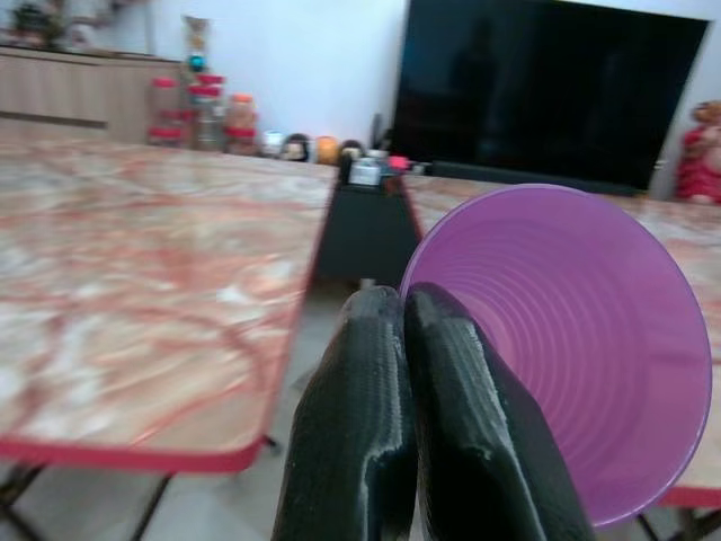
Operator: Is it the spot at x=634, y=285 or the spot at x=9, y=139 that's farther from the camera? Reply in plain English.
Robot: I think the spot at x=9, y=139.
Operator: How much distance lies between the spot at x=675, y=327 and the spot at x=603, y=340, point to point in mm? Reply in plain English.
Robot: Roughly 20 millimetres in a straight line.
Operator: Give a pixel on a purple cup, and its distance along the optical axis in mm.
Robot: x=562, y=348, 138 millimetres
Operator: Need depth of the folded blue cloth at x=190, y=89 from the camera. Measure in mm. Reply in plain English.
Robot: No folded blue cloth in view, so I can't say.
